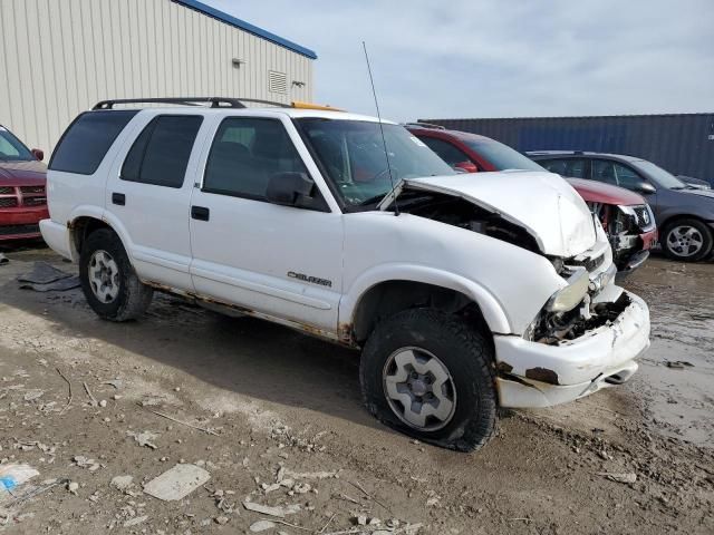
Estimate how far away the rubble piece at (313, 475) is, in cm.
288.7
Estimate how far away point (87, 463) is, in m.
2.939
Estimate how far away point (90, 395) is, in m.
3.717
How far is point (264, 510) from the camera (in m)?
2.607
